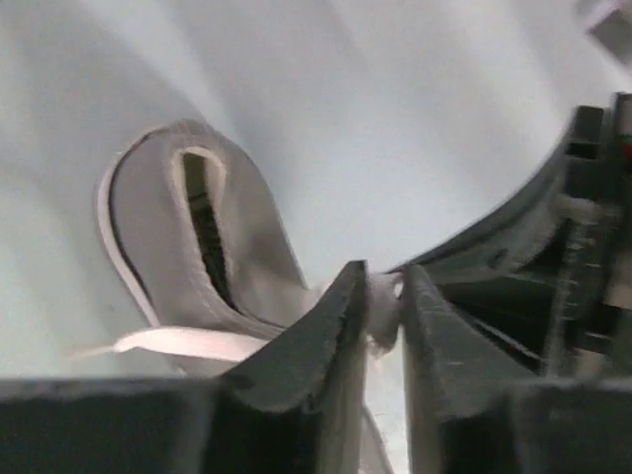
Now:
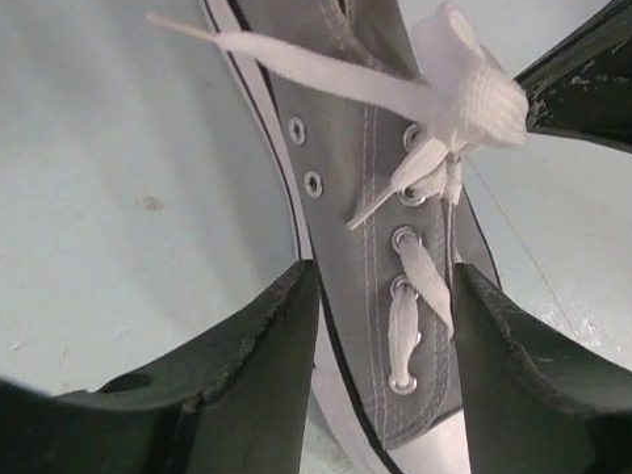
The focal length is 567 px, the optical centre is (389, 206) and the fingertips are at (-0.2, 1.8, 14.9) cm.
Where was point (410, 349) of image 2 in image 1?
out of view
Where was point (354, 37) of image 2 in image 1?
[229, 310]
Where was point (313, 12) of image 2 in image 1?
[192, 295]
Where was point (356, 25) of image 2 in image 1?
[237, 284]
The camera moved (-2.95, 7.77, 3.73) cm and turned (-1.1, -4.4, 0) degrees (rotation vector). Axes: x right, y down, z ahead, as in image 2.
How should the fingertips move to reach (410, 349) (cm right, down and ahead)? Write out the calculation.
Same point in image 1: out of view, so can't triangulate
Depth ≈ 18.3 cm
Right of the camera = (x - centre x) · depth / focal length = (410 - 389) · 18.3 / 567 = 0.7 cm
Down from the camera = (y - centre y) · depth / focal length = (349 - 206) · 18.3 / 567 = 4.6 cm
From the fingertips = (right, down, depth) - fingertips = (0.7, 4.6, 18.3) - (-0.2, 1.8, 14.9) = (0.9, 2.8, 3.4) cm
Between the fingers? no
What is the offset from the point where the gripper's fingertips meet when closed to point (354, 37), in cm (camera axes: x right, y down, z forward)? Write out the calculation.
Same point in image 1: (229, 310)
Lens distortion: small
Corrected for the turn = (229, 310) rotated by (1.1, 4.4, 0) degrees = (276, 297)
Parallax in y = 297 - 37 = 260 px
Pixels from centre = 297 - 206 = 91 px
Depth = (focal length · move down - pixels from centre · move ahead) / parallax = (567 · 7.77 - 91 · 3.73) / 260 = (4405.59 - 339.43) / 260 = 4066.16 / 260 = 15.6 cm
Right of the camera = (x - centre x) · depth / focal length = (354 - 389) · 15.6 / 567 = -1.0 cm
Down from the camera = (y - centre y) · depth / focal length = (37 - 206) · 15.6 / 567 = -4.6 cm
From the fingertips = (right, down, depth) - fingertips = (-1.0, -4.6, 15.6) - (-0.2, 1.8, 14.9) = (-0.8, -6.4, 0.7) cm
Between the fingers? no
